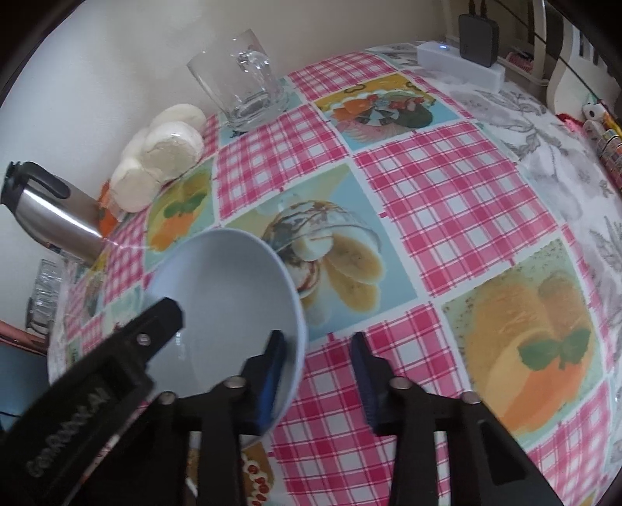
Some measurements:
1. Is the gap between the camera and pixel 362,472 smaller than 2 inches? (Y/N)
N.
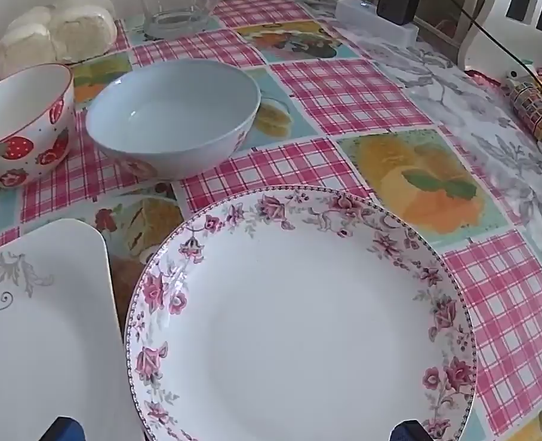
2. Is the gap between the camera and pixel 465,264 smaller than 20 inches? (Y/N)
Y.
